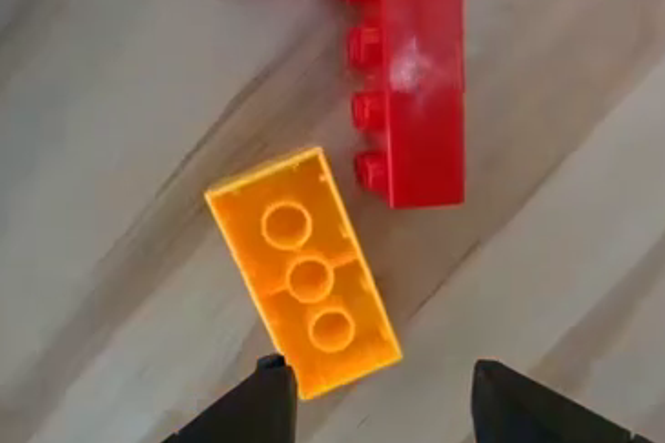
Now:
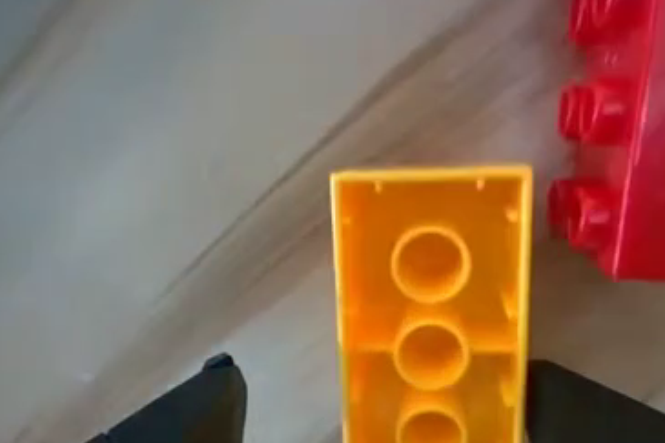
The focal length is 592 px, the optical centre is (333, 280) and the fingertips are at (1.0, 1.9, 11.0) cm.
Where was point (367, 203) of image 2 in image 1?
[233, 204]
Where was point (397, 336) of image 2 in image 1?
[285, 277]
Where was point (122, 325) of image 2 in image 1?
[64, 301]
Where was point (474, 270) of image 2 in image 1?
[314, 219]
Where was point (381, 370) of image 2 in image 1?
[285, 301]
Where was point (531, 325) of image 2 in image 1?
[359, 240]
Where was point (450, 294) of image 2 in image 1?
[306, 238]
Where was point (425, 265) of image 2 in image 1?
[284, 226]
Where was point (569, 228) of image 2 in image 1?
[365, 181]
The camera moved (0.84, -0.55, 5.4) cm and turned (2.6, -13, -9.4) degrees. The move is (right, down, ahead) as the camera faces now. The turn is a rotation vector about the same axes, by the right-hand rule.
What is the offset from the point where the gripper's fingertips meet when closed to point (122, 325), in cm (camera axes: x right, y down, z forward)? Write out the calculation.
Match in image 1: (64, 301)
Lens distortion: small
Corrected for the turn = (64, 301) rotated by (-2.6, 13, 9.4) degrees = (211, 295)
Parallax in x = 211 - 122 = 89 px
Pixels from centre = 211 - 333 = -122 px
Depth = (focal length * move right - pixels from centre * move ahead) / parallax = (592 * 0.84 - (-122) * 5.4) / 89 = (497.28 - (-658.8)) / 89 = 1156.08 / 89 = 13.0 cm
Right of the camera = (x - centre x) * depth / focal length = (122 - 333) * 13.0 / 592 = -4.6 cm
Down from the camera = (y - centre y) * depth / focal length = (325 - 280) * 13.0 / 592 = 1.0 cm
From the fingertips = (right, down, depth) - fingertips = (-4.6, 1.0, 13.0) - (1.0, 1.9, 11.0) = (-5.6, -0.9, 2.0) cm
Is that point where the fingertips would close? no
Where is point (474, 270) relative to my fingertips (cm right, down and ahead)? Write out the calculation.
Match in image 1: (314, 219)
Lens distortion: small
Corrected for the turn = (314, 219) rotated by (-2.6, 13, 9.4) degrees = (457, 254)
Parallax in x = 457 - 474 = -17 px
Pixels from centre = 457 - 333 = 124 px
Depth = (focal length * move right - pixels from centre * move ahead) / parallax = (592 * 0.84 - 124 * 5.4) / (-17) = (497.28 - 669.6) / (-17) = -172.32 / (-17) = 10.1 cm
Right of the camera = (x - centre x) * depth / focal length = (474 - 333) * 10.1 / 592 = 2.4 cm
Down from the camera = (y - centre y) * depth / focal length = (270 - 280) * 10.1 / 592 = -0.2 cm
From the fingertips = (right, down, depth) - fingertips = (2.4, -0.2, 10.1) - (1.0, 1.9, 11.0) = (1.4, -2.1, -0.9) cm
Is that point where the fingertips would close? no
